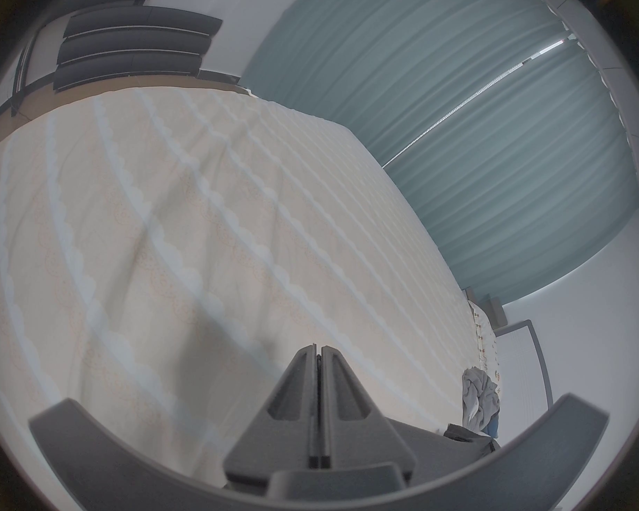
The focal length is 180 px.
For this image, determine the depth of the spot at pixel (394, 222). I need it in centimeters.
57 centimeters

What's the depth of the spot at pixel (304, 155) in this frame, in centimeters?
37 centimeters

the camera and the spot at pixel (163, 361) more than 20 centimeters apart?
no

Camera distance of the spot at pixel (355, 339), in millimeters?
224 millimeters

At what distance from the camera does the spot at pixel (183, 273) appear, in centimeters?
13 centimeters

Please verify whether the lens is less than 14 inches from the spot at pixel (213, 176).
yes

